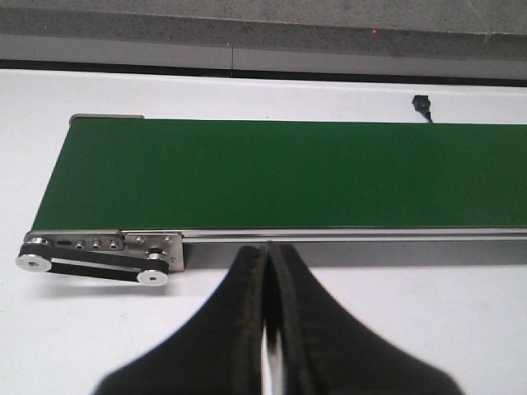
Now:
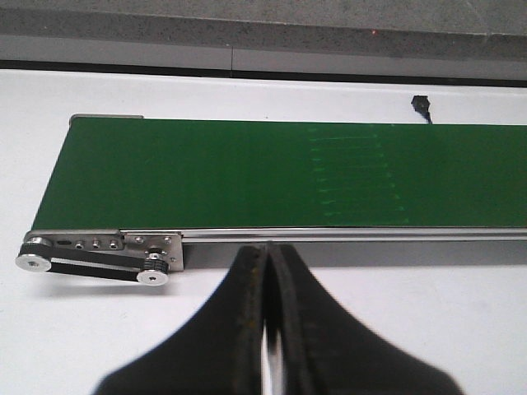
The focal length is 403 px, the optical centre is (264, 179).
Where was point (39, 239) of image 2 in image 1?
[40, 240]
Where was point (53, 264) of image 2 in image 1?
[53, 264]
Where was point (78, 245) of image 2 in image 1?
[78, 245]
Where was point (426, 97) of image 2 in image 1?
[426, 97]
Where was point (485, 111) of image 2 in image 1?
[486, 111]
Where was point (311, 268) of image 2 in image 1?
[311, 268]
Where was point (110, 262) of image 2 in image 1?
[111, 263]
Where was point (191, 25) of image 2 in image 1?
[191, 25]
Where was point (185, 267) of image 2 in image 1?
[186, 267]
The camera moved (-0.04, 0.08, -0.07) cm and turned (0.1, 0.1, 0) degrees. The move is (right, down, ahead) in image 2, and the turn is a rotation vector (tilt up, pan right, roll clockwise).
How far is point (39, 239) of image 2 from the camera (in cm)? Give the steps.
Match in image 1: (40, 240)
Lens distortion: small
Corrected for the turn = (40, 240) rotated by (-0.1, -0.1, 0) degrees = (39, 241)
Parallax in y = 241 - 239 = 2 px, too small to triangulate
Estimated depth ≈ 34.2 cm
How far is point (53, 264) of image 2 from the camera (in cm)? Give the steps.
Match in image 1: (53, 264)
Lens distortion: small
Corrected for the turn = (53, 264) rotated by (-0.1, -0.1, 0) degrees = (52, 265)
Parallax in x = 52 - 53 = -1 px, too small to triangulate
Estimated depth ≈ 35.0 cm
